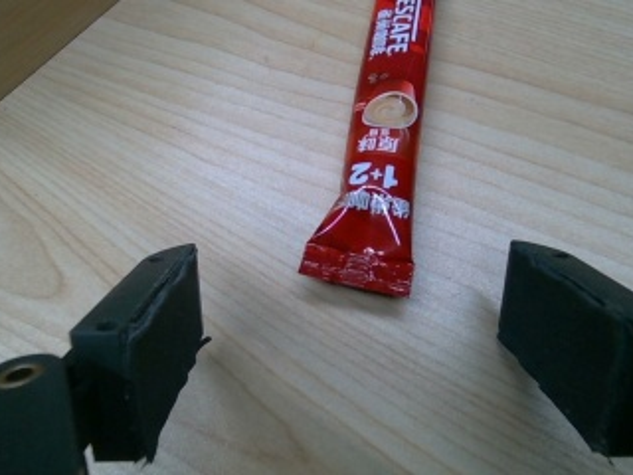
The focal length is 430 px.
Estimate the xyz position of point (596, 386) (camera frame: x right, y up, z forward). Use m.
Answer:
(0.041, -0.022, 0.063)

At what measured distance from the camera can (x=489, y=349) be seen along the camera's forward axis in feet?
0.336

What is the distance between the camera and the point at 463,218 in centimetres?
11.9

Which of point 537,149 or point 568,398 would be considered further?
point 537,149

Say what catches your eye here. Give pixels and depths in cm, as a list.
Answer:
- red coffee stick sachet [380,149]: 11.6 cm

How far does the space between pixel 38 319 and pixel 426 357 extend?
4.02 inches

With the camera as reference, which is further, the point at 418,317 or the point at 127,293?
the point at 418,317

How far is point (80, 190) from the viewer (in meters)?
0.135

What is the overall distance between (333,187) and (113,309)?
78 mm

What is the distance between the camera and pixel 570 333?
68 millimetres

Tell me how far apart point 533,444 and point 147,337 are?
83mm

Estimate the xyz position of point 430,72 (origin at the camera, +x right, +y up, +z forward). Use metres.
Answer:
(0.039, 0.056, 0.147)

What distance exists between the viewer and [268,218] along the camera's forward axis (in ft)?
0.408

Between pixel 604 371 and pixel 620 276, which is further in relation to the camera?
pixel 620 276

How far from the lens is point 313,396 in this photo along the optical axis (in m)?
0.100

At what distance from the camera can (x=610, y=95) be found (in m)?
0.135

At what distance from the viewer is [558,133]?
130mm
